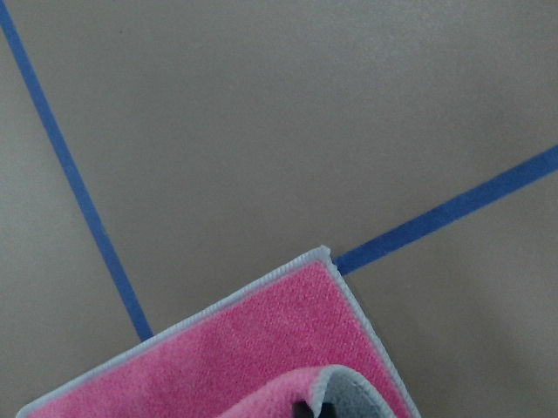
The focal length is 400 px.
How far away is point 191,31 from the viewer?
23.8cm

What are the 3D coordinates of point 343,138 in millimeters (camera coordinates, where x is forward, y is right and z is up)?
(213, 34, 36)

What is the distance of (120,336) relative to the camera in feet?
0.833

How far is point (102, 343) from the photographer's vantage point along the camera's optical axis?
10.16 inches

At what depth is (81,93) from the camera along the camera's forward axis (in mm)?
261

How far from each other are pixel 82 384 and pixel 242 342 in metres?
0.119

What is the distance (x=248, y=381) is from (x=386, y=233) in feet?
0.374

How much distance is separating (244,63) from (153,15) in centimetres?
6.9

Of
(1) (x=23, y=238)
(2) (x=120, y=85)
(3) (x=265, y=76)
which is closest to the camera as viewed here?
(3) (x=265, y=76)

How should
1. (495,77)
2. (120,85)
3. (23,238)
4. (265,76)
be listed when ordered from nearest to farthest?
(495,77), (265,76), (120,85), (23,238)

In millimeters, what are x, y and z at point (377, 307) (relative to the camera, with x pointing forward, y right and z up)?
(209, 51, -52)

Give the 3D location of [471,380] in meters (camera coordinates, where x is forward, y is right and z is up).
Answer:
(0.196, 0.094, -0.085)

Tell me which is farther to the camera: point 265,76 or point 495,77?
point 265,76

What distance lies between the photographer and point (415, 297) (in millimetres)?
204

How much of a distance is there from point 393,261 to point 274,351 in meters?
0.082

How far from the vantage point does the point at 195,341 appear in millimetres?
236

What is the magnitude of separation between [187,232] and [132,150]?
63 millimetres

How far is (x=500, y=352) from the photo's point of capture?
19.3cm

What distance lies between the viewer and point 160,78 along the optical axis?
244 millimetres

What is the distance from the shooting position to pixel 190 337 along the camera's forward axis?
237 mm

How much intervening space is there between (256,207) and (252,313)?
59 millimetres

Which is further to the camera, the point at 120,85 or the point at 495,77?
the point at 120,85

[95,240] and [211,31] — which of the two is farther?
[95,240]
